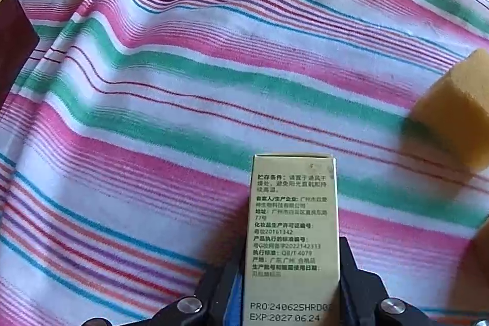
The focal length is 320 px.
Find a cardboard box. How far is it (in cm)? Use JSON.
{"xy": [292, 253], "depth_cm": 9.8}
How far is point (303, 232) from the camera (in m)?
0.10
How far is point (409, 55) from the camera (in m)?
0.19
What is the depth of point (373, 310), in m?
0.08
